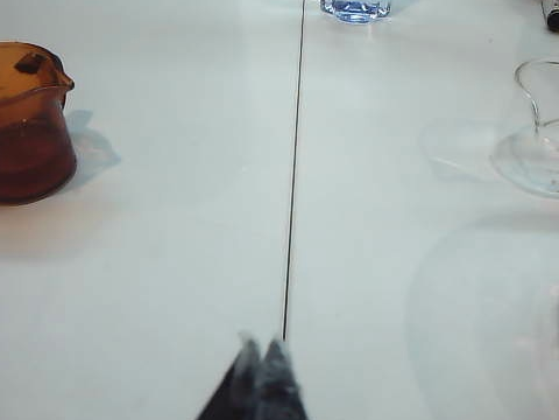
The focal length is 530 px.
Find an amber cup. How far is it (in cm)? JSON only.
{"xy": [5, 121], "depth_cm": 24.1}
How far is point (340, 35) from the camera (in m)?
0.428
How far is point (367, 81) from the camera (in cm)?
37.6
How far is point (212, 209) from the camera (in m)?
0.271
